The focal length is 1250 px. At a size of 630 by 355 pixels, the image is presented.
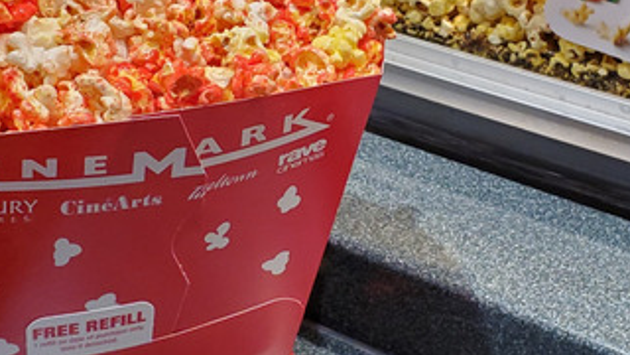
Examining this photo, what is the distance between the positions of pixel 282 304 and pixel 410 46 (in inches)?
18.7

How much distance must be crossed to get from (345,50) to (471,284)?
0.34 metres

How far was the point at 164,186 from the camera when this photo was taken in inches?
28.7

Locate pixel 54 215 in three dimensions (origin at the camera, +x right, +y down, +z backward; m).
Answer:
(-0.15, 0.02, -0.72)

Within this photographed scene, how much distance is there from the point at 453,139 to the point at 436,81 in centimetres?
6

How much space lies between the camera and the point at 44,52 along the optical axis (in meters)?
0.75

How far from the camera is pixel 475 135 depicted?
4.02 ft

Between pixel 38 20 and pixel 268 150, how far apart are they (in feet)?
0.54

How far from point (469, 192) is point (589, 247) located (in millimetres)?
138

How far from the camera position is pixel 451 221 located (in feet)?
3.78

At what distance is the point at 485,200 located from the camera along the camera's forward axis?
3.92 ft

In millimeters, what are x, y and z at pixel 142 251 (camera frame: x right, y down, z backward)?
(-104, 45, -756)

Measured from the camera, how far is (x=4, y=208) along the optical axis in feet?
2.31

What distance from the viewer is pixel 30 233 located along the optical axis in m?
0.72

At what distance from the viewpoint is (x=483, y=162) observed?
4.07 feet

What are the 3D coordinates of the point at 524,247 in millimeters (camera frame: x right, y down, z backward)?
(190, 63, -1119)

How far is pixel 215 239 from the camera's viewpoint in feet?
2.54

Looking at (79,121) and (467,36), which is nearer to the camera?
(79,121)

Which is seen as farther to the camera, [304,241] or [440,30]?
[440,30]

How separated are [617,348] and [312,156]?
0.36 m
